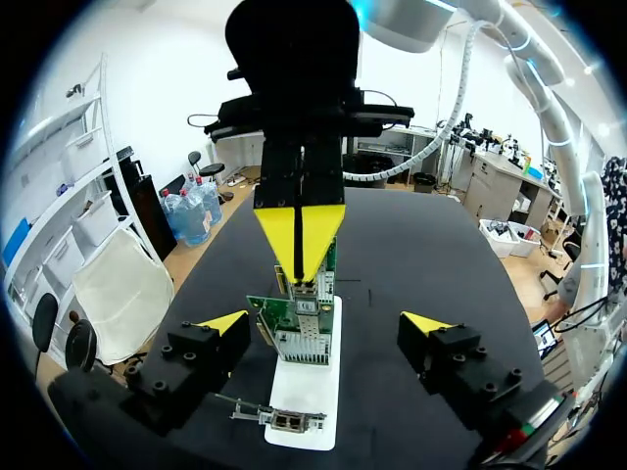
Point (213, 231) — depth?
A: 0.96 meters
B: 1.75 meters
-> B
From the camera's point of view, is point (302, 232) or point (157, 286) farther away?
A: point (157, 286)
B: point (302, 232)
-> A
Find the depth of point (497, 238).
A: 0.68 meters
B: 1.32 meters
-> B
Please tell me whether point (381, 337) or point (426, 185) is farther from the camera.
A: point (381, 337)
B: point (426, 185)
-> B
